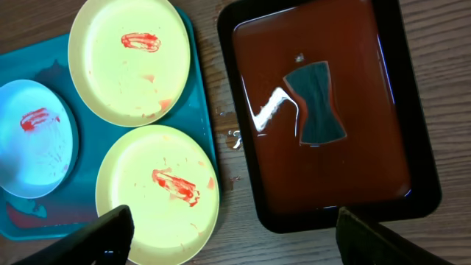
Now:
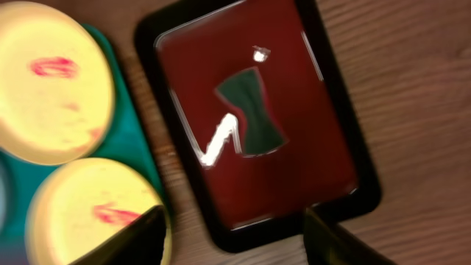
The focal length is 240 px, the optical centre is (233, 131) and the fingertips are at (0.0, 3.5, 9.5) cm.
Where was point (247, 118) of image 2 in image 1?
[310, 108]
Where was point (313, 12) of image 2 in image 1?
[392, 15]
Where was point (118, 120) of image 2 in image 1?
[187, 95]
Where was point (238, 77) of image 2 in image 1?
[310, 69]
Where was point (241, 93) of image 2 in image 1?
[309, 84]
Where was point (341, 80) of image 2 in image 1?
[415, 84]
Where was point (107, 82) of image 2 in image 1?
[184, 60]
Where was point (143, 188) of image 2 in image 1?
[200, 159]
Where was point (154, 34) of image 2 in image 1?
[235, 21]
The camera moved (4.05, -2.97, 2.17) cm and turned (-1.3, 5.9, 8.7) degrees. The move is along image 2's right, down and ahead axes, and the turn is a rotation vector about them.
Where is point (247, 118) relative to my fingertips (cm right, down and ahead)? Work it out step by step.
Match in image 1: (310, 108)
Lens distortion: small
With the camera's turn undone = (310, 108) rotated by (1.3, -5.9, -8.7) degrees = (279, 94)
Parallax in x = 279 - 247 = 32 px
Pixels from centre = 279 - 233 = 46 px
Depth = (focal length * move right - pixels from centre * move ahead) / parallax = (240 * 4.05 - 46 * 2.17) / 32 = (972 - 99.82) / 32 = 872.18 / 32 = 27.3 cm
Right of the camera = (x - centre x) * depth / focal length = (247 - 233) * 27.3 / 240 = 1.6 cm
Down from the camera = (y - centre y) * depth / focal length = (118 - 131) * 27.3 / 240 = -1.5 cm
From the fingertips = (right, down, depth) - fingertips = (1.6, -1.5, 27.3) - (0.0, 3.5, 9.5) = (1.6, -5.0, 17.8) cm
Between the fingers? no
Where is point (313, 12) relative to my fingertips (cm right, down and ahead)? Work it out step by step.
Match in image 1: (392, 15)
Lens distortion: small
With the camera's turn undone = (392, 15) rotated by (1.3, -5.9, -8.7) degrees = (342, -5)
Parallax in x = 342 - 313 = 29 px
Pixels from centre = 342 - 233 = 109 px
Depth = (focal length * move right - pixels from centre * move ahead) / parallax = (240 * 4.05 - 109 * 2.17) / 29 = (972 - 236.53) / 29 = 735.47 / 29 = 25.4 cm
Right of the camera = (x - centre x) * depth / focal length = (313 - 233) * 25.4 / 240 = 8.5 cm
Down from the camera = (y - centre y) * depth / focal length = (12 - 131) * 25.4 / 240 = -12.6 cm
From the fingertips = (right, down, depth) - fingertips = (8.5, -12.6, 25.4) - (0.0, 3.5, 9.5) = (8.5, -16.1, 15.9) cm
Between the fingers? no
